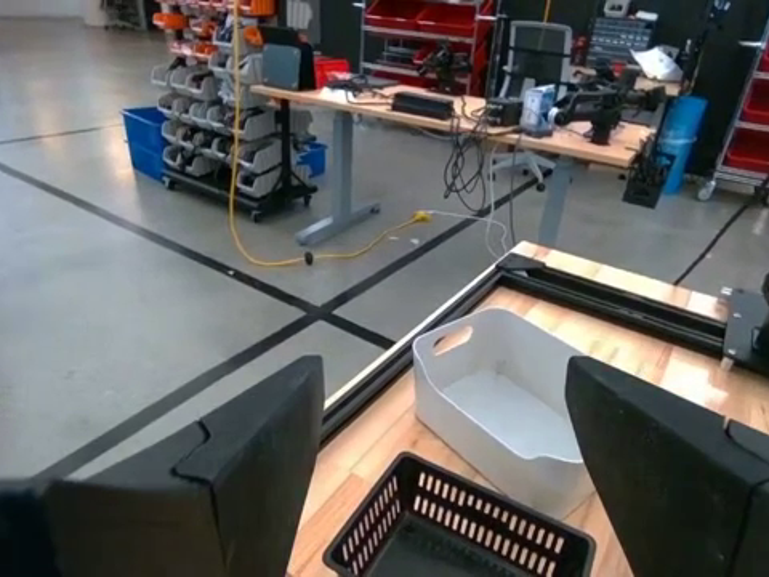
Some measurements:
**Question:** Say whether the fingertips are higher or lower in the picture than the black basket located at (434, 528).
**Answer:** higher

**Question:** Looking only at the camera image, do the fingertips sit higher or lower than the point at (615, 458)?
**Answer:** higher

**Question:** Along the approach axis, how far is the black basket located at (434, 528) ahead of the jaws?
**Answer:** roughly 22.7 cm

